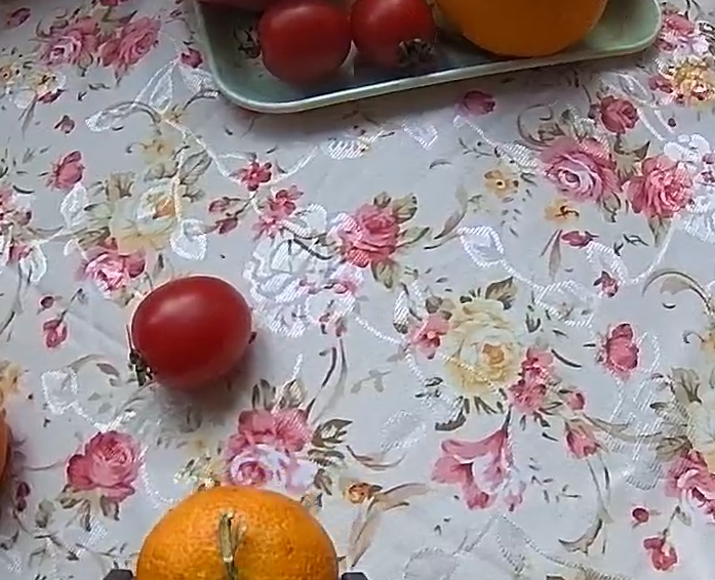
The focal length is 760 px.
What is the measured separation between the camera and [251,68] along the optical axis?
11.30 inches

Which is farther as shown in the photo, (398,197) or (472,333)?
(398,197)

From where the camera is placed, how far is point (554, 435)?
0.745 ft

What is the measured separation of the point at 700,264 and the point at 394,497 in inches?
5.26

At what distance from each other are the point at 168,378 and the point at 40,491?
0.059 m

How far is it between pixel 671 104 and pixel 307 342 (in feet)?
0.560

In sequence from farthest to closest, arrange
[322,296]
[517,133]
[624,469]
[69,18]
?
[69,18]
[517,133]
[322,296]
[624,469]

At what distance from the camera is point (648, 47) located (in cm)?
29.1

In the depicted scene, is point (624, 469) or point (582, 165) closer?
point (624, 469)

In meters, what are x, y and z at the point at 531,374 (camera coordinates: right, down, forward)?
(0.055, 0.025, 0.235)

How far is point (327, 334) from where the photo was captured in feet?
0.795

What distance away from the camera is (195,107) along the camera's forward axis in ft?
0.926

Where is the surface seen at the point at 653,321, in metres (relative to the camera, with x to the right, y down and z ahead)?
(0.099, 0.008, 0.242)

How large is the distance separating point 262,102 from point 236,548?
7.50 inches

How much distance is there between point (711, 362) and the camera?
235 millimetres

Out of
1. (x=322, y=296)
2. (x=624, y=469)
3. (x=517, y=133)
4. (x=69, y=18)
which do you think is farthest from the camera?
(x=69, y=18)

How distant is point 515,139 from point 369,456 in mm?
127

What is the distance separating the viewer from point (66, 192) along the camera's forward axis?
0.885 ft

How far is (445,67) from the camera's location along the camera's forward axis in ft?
0.933

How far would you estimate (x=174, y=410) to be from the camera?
23.3 centimetres

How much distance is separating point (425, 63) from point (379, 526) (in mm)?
170

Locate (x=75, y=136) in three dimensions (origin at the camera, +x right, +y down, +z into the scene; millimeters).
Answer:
(-107, -62, 280)
